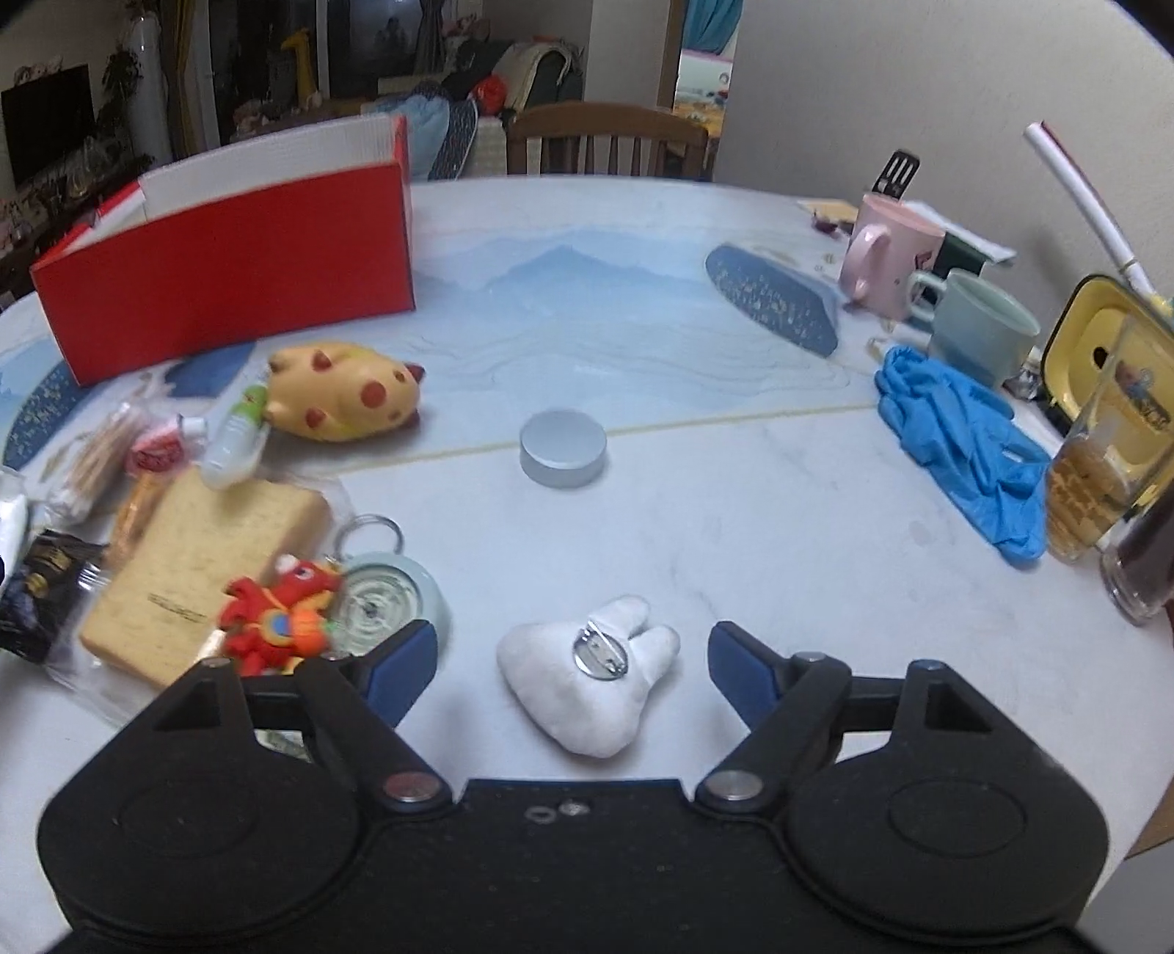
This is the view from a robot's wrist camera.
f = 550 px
<question>Give me the depth of the red box at column 275, row 233. (Unit: inches) Round it.</question>
<answer>10</answer>
<question>how wide is the small silver lid at column 564, row 445, more than 3 in?</question>
<answer>No.</answer>
